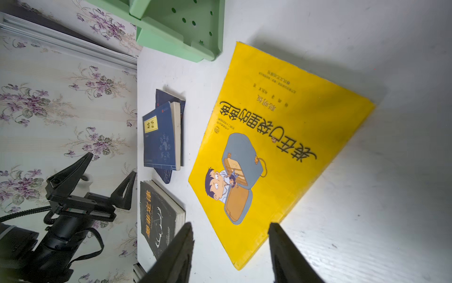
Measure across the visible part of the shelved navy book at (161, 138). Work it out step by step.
Actual size ≈ 13.3 cm
Edge pixels: (161, 105), (162, 168)
Size in pixels = √((162 - 161)² + (168 - 105)²) = 63 px
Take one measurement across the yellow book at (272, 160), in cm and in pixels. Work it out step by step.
Actual size ≈ 14.2 cm
Edge pixels: (212, 112), (308, 188)
Size in pixels = √((308 - 212)² + (188 - 112)²) = 122 px
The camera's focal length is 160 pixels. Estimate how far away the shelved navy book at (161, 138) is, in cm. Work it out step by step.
Distance = focal length · actual size / size in pixels = 160 · 13.3 / 63 = 33.8 cm
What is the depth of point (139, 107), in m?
0.586
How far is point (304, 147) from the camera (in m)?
0.138
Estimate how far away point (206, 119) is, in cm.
27.3
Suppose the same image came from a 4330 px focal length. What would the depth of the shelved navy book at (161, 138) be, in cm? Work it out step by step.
Distance = focal length · actual size / size in pixels = 4330 · 13.3 / 63 = 914.1 cm
